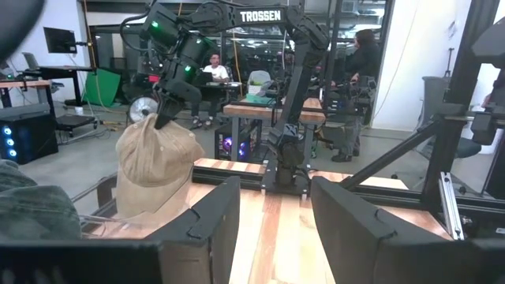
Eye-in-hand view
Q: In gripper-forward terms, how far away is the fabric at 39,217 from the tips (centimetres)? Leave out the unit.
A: 12.1
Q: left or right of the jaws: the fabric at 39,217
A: left
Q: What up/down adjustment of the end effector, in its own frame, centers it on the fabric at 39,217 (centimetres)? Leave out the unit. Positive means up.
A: -10.4
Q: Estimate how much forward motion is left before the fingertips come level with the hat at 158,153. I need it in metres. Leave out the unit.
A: 0.338
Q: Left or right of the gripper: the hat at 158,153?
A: left
